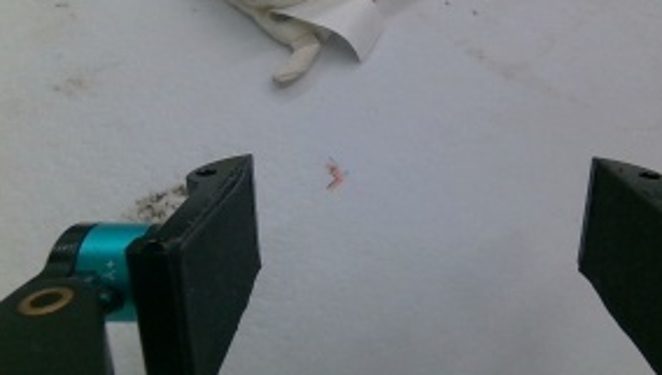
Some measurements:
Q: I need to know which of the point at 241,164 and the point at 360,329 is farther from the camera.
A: The point at 360,329.
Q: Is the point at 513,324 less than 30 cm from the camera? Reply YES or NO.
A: YES.
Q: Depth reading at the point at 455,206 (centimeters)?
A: 16.8 cm.
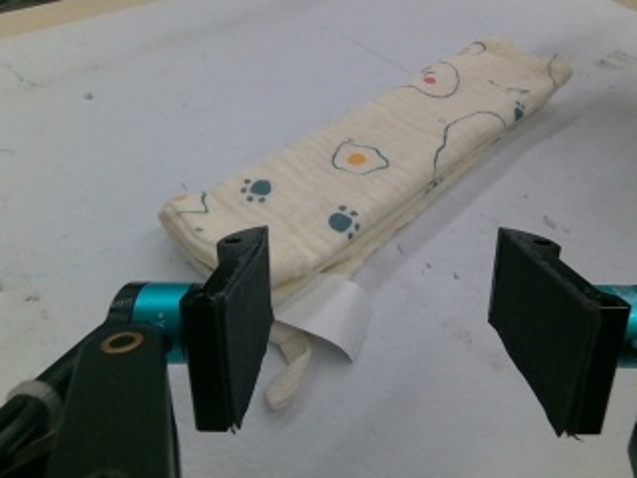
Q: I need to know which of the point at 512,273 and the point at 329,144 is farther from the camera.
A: The point at 329,144.
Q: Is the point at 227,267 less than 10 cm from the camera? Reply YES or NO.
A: YES.
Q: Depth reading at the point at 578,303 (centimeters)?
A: 7.3 cm.
